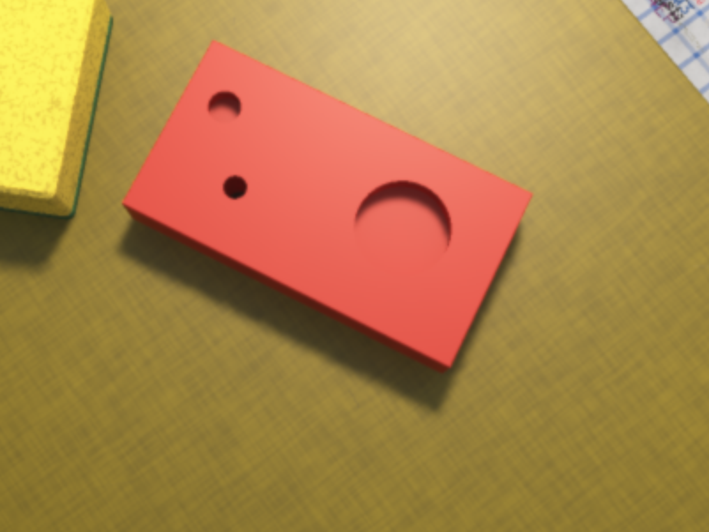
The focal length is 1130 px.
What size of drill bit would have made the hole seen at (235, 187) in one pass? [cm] approx. 0.9 centimetres
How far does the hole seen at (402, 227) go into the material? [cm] approx. 1.0 centimetres
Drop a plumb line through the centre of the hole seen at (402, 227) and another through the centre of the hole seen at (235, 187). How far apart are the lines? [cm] approx. 6.5 centimetres
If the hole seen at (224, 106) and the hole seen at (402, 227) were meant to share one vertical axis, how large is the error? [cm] approx. 8.2 centimetres
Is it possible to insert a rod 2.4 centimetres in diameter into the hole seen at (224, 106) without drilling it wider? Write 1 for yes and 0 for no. 0
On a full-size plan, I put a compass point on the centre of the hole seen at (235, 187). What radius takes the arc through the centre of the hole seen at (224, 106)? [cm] approx. 3.2 centimetres
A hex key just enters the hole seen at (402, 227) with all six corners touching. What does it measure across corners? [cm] approx. 3.6 centimetres
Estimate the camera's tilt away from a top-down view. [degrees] approx. 10 degrees
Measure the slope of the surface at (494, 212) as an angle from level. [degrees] approx. 0 degrees
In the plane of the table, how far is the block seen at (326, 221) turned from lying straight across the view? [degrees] approx. 26 degrees
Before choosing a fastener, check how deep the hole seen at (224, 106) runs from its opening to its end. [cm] approx. 0.9 centimetres
